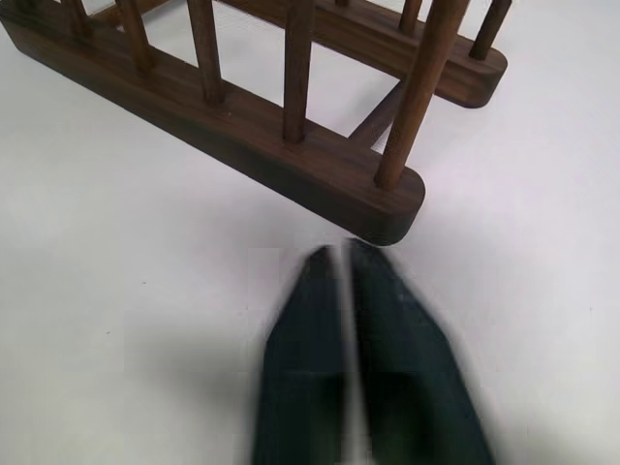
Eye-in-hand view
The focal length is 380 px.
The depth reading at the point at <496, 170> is seventeen centimetres.
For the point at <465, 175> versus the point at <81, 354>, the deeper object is the point at <465, 175>.
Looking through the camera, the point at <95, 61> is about seventeen centimetres away.
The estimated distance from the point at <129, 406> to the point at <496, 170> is seventeen centimetres.
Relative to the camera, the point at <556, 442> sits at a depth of eleven centimetres.
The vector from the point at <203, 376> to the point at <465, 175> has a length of thirteen centimetres.
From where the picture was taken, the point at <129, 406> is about eleven centimetres away.
